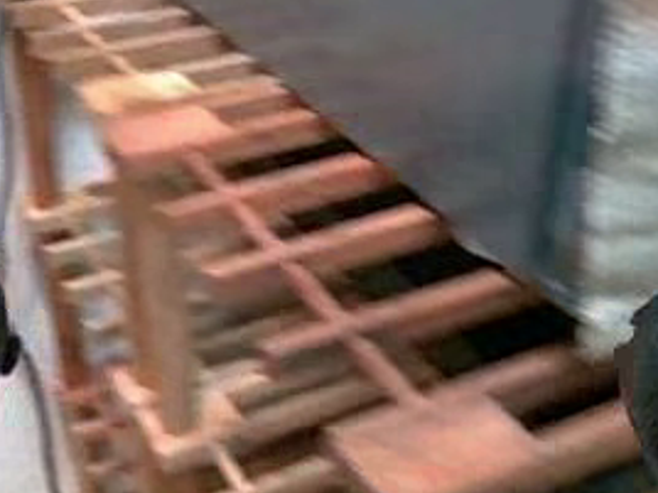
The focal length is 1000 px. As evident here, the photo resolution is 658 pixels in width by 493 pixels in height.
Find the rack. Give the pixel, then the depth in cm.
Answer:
[266,234], 38.0 cm

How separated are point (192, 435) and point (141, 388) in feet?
0.120

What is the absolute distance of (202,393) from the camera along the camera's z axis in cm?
53.5

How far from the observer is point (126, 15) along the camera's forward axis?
1.805 feet

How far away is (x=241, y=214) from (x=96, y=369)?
45.4 centimetres

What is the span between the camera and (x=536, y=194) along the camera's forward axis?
12.01 inches

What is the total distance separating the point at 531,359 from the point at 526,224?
1.83 inches

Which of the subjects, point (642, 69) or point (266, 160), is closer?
point (642, 69)

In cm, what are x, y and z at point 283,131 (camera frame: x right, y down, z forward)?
(-2.0, -5.1, 43.6)

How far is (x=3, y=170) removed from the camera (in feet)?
2.265

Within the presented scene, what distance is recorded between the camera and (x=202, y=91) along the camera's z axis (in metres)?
0.455

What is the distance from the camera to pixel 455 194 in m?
0.343

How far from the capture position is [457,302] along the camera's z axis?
13.80 inches

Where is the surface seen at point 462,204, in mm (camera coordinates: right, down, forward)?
(45, -14, 340)

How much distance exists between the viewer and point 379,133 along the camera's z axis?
37.7 cm

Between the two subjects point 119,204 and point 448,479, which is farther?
point 119,204

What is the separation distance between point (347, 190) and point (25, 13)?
0.264 m
